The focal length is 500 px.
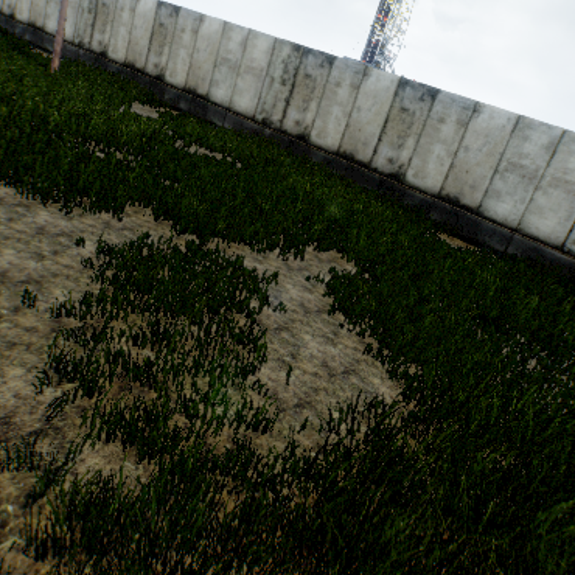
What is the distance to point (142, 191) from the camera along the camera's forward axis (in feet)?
28.4

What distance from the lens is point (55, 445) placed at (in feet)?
12.1

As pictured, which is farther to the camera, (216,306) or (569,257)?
(569,257)

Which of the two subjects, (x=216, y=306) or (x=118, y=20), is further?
(x=118, y=20)

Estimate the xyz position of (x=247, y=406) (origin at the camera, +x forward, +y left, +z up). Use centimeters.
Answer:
(469, 35, -107)

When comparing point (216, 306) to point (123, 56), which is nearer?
point (216, 306)

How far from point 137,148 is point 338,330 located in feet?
24.0

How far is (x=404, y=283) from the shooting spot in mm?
8314

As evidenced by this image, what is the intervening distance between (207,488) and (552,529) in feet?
9.24

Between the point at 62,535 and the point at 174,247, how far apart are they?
14.8ft

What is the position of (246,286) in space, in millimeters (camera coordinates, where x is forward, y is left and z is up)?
(6518, 525, 31)

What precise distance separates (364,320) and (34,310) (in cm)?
395

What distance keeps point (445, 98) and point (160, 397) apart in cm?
1277

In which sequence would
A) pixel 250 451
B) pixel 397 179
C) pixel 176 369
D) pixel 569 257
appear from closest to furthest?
pixel 250 451 < pixel 176 369 < pixel 569 257 < pixel 397 179

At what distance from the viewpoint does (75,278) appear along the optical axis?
18.9 ft

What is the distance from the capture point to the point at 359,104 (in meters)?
15.3

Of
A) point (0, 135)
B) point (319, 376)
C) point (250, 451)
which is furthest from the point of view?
point (0, 135)

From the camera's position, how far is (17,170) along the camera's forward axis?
7697mm

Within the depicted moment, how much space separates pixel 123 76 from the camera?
803 inches

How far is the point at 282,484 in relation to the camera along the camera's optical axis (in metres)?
3.78

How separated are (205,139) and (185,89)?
242 inches

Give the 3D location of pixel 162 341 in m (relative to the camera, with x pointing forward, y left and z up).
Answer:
(4.89, 1.19, -0.50)

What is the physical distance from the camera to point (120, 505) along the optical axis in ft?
10.8
